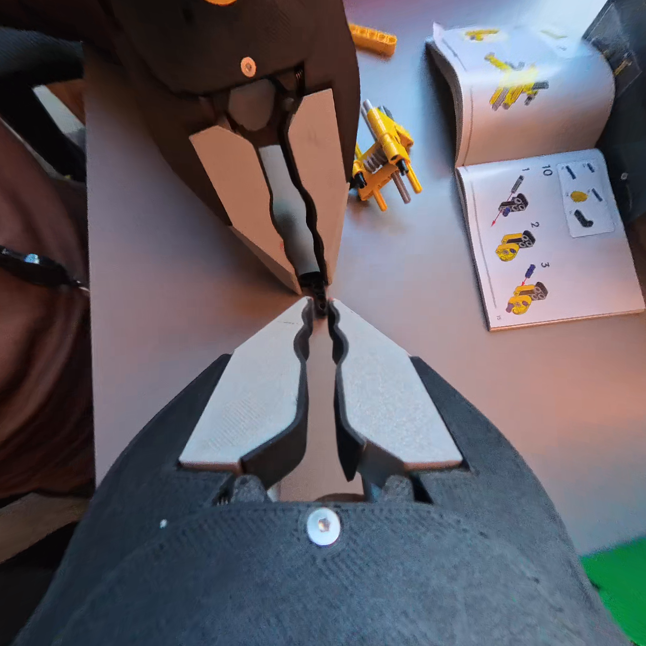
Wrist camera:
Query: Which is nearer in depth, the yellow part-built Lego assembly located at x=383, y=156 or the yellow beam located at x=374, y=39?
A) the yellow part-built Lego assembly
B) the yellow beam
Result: A
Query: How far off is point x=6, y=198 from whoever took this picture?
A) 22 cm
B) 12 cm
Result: A
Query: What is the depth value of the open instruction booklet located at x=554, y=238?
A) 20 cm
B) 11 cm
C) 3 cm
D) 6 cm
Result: A
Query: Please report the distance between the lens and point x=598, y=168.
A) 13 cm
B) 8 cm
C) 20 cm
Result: C
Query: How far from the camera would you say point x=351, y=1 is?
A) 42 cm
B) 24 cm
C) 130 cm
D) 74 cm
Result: B
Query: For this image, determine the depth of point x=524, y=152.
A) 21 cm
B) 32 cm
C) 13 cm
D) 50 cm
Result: A
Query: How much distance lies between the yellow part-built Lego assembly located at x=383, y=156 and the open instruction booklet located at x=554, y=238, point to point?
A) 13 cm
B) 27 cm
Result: A
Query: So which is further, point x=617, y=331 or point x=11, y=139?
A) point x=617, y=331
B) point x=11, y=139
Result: B
